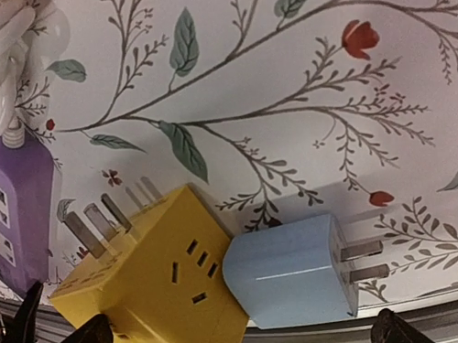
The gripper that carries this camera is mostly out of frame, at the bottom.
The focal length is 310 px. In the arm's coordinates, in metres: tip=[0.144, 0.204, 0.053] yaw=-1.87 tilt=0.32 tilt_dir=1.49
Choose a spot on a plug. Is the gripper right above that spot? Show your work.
Plug: at (290, 274)
Going straight down, the gripper lands at: (257, 293)
Offset right in the picture ~ 0.012 m
Offset up in the picture ~ 0.013 m
Picture right, in the arm's axes = (cos(yaw), sin(yaw)) = (cos(-1.87), sin(-1.87)) = (-0.295, -0.956)
Picture up, in the arm's axes = (-sin(yaw), cos(yaw)) = (0.956, -0.295)
Move = offset right * picture right + offset up * picture up = 0.012 * (-0.295, -0.956) + 0.013 * (0.956, -0.295) = (0.009, -0.015) m
Goal = tip + move = (0.144, 0.204) + (0.009, -0.015) = (0.153, 0.189) m
Length of the move = sqrt(0.009**2 + (-0.015)**2) = 0.017 m
Lined up (within 0.02 m)? 0.017 < 0.02, so yes
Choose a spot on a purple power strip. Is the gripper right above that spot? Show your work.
Purple power strip: at (12, 178)
Going straight down, the gripper lands at: (257, 293)
Offset right in the picture ~ -0.125 m
Offset up in the picture ~ 0.029 m
Picture right, in the arm's axes = (cos(yaw), sin(yaw)) = (cos(-1.87), sin(-1.87)) = (-0.295, -0.956)
Picture up, in the arm's axes = (-sin(yaw), cos(yaw)) = (0.956, -0.295)
Move = offset right * picture right + offset up * picture up = -0.125 * (-0.295, -0.956) + 0.029 * (0.956, -0.295) = (0.065, 0.111) m
Goal = tip + move = (0.144, 0.204) + (0.065, 0.111) = (0.209, 0.315) m
Length of the move = sqrt(0.065**2 + 0.111**2) = 0.129 m
Lined up (within 0.02 m)? 0.129 >= 0.02, so no
